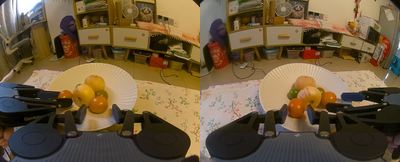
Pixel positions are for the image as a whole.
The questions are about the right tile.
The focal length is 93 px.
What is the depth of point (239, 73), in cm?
79.5
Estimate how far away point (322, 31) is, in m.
0.952
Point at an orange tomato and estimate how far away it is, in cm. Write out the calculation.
Location: (296, 107)
Opposite edges: (296, 98), (296, 118)
Size in the image = 118 − 98 = 20 px
Physical size ≈ 3.4 cm
Depth = focal length × physical size / size in the image = 93 × 3.4 / 20 = 15.8 cm
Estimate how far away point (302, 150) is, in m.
0.043
